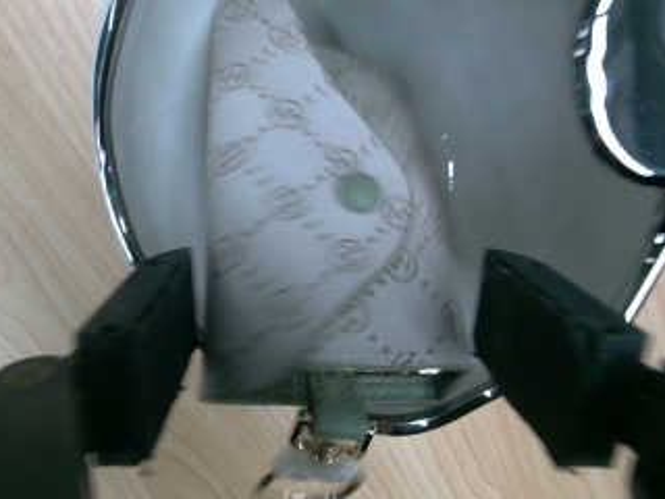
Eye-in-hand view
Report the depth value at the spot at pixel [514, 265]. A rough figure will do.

Estimated at 9cm.

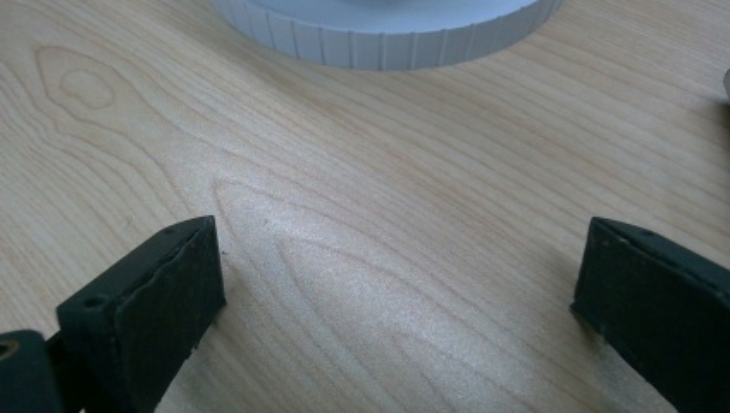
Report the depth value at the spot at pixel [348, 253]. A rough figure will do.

Estimated at 10cm.

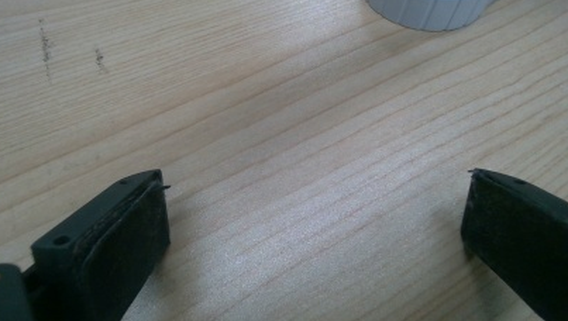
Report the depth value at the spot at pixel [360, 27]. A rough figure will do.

Estimated at 14cm.

